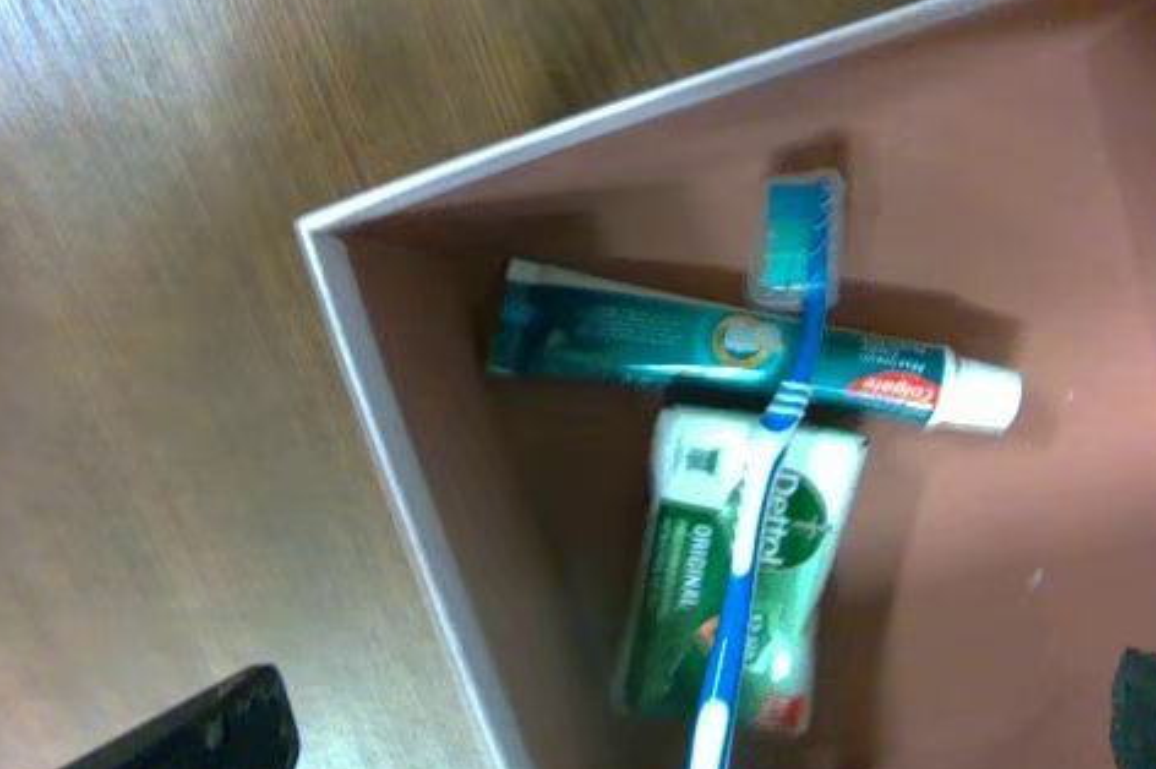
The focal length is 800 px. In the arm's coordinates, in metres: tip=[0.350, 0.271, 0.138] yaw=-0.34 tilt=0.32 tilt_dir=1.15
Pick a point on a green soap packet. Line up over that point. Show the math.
Green soap packet: at (699, 434)
Spot straight below the gripper: (663, 500)
Gap right in the picture ~ 0.009 m
Gap up in the picture ~ 0.018 m
Picture right, in the arm's axes = (cos(yaw), sin(yaw)) = (cos(-0.34), sin(-0.34)) = (0.943, -0.333)
Picture up, in the arm's axes = (-sin(yaw), cos(yaw)) = (0.333, 0.943)
Move = gap right * picture right + gap up * picture up = 0.009 * (0.943, -0.333) + 0.018 * (0.333, 0.943) = (0.014, 0.014) m
New position = tip + move = (0.350, 0.271) + (0.014, 0.014) = (0.364, 0.285) m
Distance to move = sqrt(0.014**2 + 0.014**2) = 0.01980 m
Already lined up (within 0.02 m)? 0.01980 < 0.02, so yes
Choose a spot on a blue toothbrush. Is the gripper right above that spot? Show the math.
Blue toothbrush: at (797, 282)
Spot straight below the gripper: (663, 500)
Gap right in the picture ~ 0.036 m
Gap up in the picture ~ 0.058 m
Picture right, in the arm's axes = (cos(yaw), sin(yaw)) = (cos(-0.34), sin(-0.34)) = (0.943, -0.333)
Picture up, in the arm's axes = (-sin(yaw), cos(yaw)) = (0.333, 0.943)
Move = gap right * picture right + gap up * picture up = 0.036 * (0.943, -0.333) + 0.058 * (0.333, 0.943) = (0.053, 0.043) m
New position = tip + move = (0.350, 0.271) + (0.053, 0.043) = (0.403, 0.314) m
Distance to move = sqrt(0.053**2 + 0.043**2) = 0.068 m
Lined up (within 0.02 m)? 0.068 >= 0.02, so no
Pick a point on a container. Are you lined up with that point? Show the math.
Container: at (1140, 221)
Spot straight below the gripper: (663, 500)
Gap right in the picture ~ 0.133 m
Gap up in the picture ~ 0.077 m
Picture right, in the arm's axes = (cos(yaw), sin(yaw)) = (cos(-0.34), sin(-0.34)) = (0.943, -0.333)
Picture up, in the arm's axes = (-sin(yaw), cos(yaw)) = (0.333, 0.943)
Move = gap right * picture right + gap up * picture up = 0.133 * (0.943, -0.333) + 0.077 * (0.333, 0.943) = (0.151, 0.028) m
New position = tip + move = (0.350, 0.271) + (0.151, 0.028) = (0.501, 0.299) m
Distance to move = sqrt(0.151**2 + 0.028**2) = 0.154 m
Lined up (within 0.02 m)? 0.154 >= 0.02, so no
